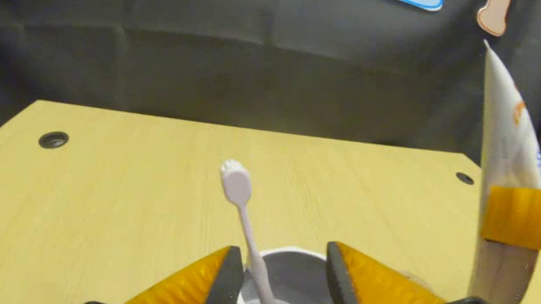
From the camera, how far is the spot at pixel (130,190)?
13.2 in
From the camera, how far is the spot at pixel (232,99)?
22.8 in
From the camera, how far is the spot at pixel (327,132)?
25.6 in
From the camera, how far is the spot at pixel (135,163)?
15.3 in
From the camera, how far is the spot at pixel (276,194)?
15.8 in
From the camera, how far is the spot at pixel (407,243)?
13.4 in
